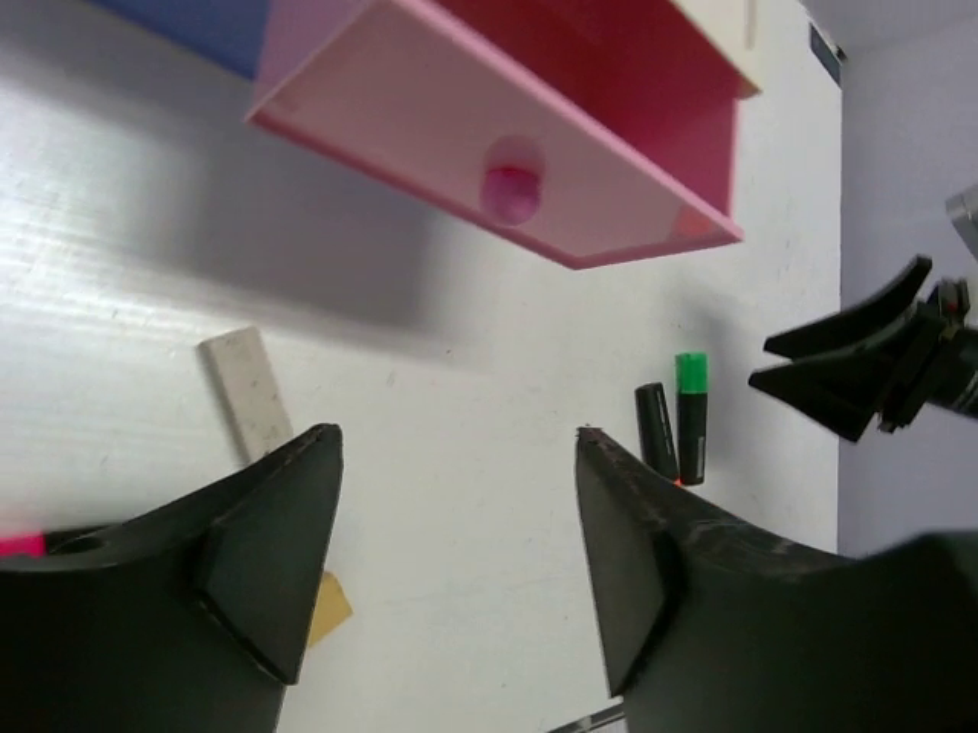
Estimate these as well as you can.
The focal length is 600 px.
Please say distance from gripper finger tip until the green cap.
Options: 218 mm | 366 mm | 130 mm | 614 mm

366 mm

